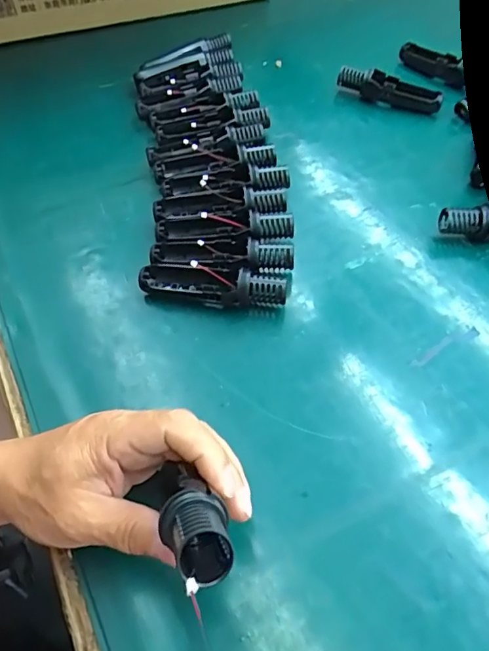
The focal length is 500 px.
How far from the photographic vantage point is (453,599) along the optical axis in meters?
0.292

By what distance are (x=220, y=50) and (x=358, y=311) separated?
0.397m

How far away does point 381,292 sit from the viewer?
426mm

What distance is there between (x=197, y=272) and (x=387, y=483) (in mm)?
219

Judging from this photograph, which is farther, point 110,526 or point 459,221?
point 459,221

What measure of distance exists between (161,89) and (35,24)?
24.6cm

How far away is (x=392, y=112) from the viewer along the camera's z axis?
1.909 ft

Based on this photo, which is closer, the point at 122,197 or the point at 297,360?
the point at 297,360

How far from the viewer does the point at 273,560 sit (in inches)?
12.03

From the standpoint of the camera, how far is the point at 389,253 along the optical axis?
1.474ft

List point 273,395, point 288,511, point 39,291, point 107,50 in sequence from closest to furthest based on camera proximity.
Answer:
point 288,511
point 273,395
point 39,291
point 107,50

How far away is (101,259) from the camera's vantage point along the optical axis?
0.445m

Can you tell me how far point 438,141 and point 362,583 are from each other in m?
0.463

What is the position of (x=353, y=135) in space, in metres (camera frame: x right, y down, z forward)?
(0.123, -0.214, 0.562)

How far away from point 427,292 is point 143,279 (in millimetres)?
240

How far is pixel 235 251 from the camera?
1.389 feet

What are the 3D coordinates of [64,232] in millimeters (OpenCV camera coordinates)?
(-171, -88, 473)

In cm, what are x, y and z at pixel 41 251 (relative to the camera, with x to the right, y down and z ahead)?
(-18.8, -6.9, 46.1)

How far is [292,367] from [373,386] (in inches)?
2.46

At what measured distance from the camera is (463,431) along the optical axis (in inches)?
13.82

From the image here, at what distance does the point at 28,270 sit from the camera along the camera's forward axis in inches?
17.57

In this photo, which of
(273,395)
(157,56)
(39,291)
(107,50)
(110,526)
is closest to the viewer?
(110,526)
